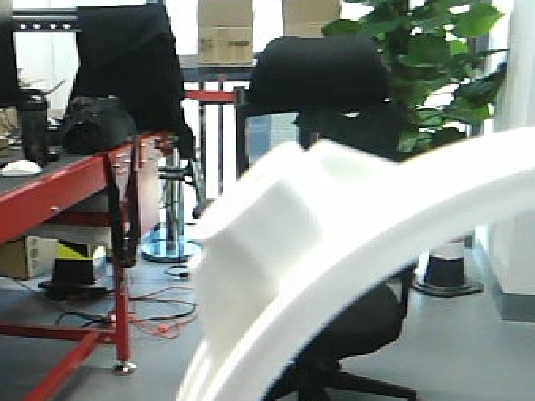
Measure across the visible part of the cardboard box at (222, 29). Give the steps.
Real size ≈ 22.8 cm
Edge pixels: (198, 29), (252, 29)
Apparent size = 252 − 198 = 54 px
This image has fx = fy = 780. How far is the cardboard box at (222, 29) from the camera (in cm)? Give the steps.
Depth = focal length × real size ÷ apparent size = 780 × 22.8 ÷ 54 = 329.3 cm
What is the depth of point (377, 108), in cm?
225.1
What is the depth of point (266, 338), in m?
0.082
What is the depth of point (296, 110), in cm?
229.0
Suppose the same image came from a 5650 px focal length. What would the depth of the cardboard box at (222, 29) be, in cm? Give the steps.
Depth = focal length × real size ÷ apparent size = 5650 × 22.8 ÷ 54 = 2385.6 cm
